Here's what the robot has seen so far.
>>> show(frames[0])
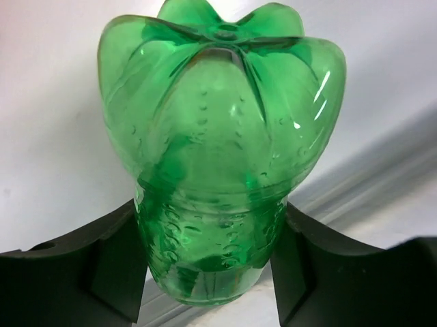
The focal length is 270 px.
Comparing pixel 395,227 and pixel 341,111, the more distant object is pixel 395,227.
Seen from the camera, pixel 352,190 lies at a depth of 11.0 inches.
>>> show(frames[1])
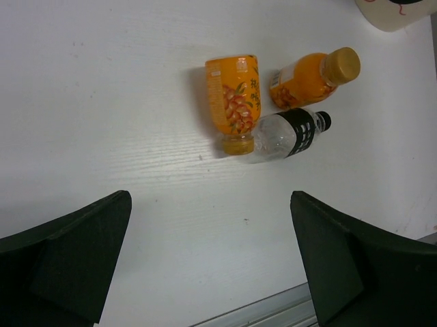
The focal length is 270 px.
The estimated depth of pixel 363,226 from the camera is 3.6 inches.
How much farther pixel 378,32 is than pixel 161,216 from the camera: 7.7 inches.
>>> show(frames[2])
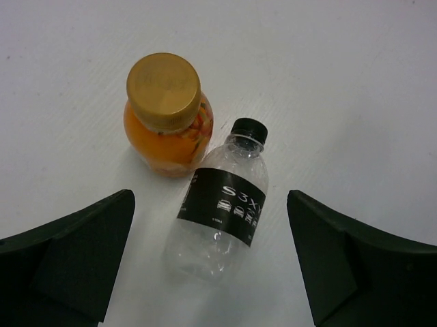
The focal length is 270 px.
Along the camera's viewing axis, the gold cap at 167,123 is 5.5 inches out.
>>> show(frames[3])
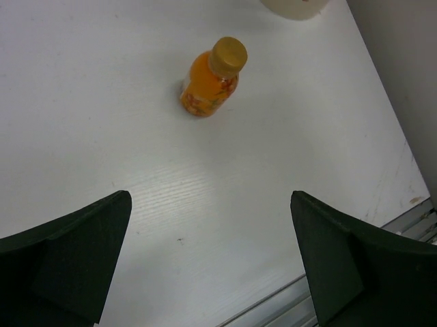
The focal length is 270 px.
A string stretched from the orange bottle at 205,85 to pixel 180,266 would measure 8.8 inches.
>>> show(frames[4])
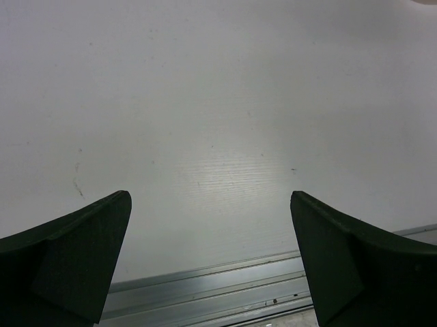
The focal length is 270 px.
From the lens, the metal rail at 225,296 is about 13.8 inches away.
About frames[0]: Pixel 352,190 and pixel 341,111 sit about 3.6 inches from each other.
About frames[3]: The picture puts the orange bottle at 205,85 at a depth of 12.5 inches.
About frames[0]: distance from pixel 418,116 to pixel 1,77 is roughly 13.7 inches
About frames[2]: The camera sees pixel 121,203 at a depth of 5.2 inches.
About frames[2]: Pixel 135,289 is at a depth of 8.6 inches.
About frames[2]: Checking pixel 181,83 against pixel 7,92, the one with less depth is pixel 181,83.
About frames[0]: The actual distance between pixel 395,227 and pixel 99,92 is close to 13.5 inches.
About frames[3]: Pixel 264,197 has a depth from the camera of 15.7 inches.
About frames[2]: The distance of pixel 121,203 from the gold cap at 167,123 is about 1.9 inches.
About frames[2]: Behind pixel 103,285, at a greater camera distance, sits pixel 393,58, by 7.4 inches.
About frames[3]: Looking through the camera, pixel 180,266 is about 12.9 inches away.
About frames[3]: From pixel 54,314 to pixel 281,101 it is 17.1 inches.
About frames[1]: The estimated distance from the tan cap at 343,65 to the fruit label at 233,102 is 5.2 inches.
